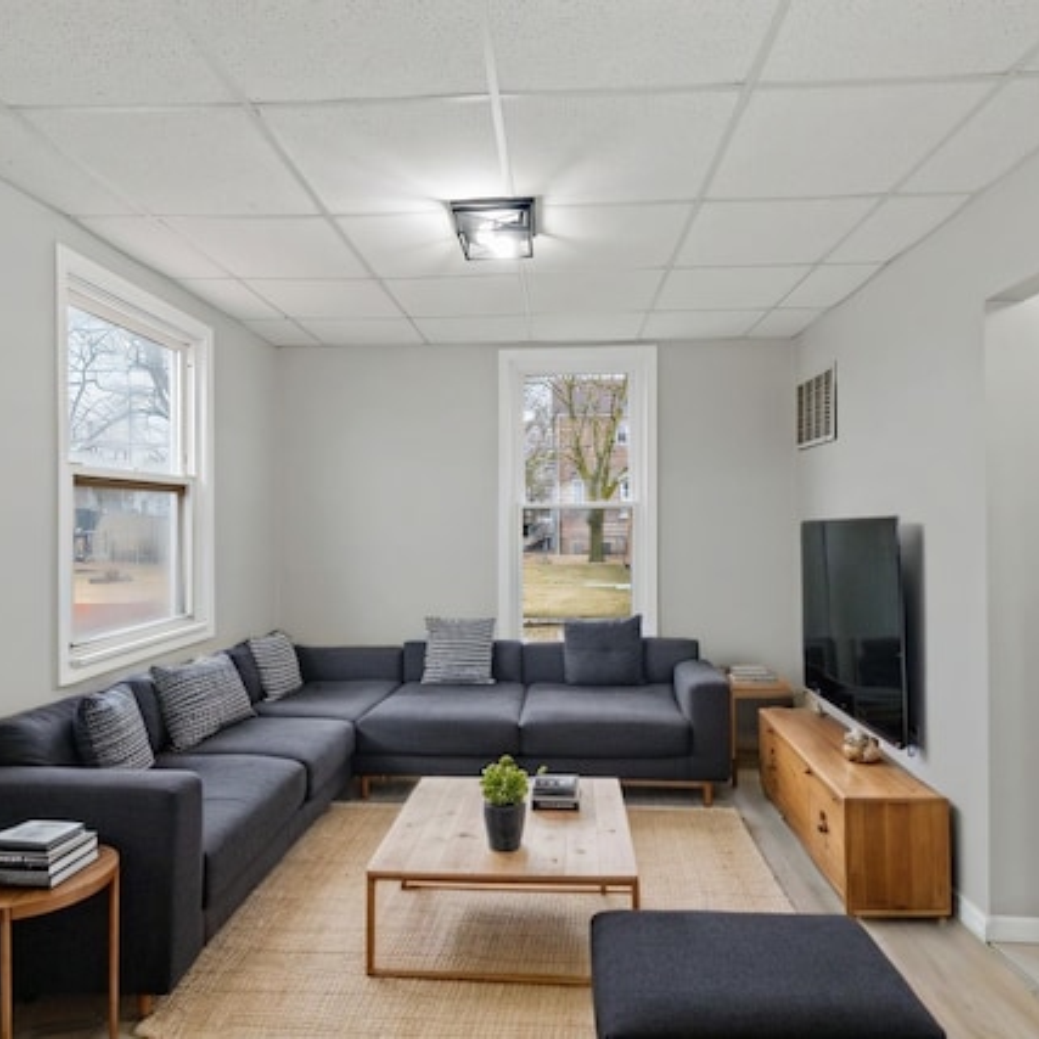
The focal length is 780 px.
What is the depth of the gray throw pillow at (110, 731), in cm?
274.8
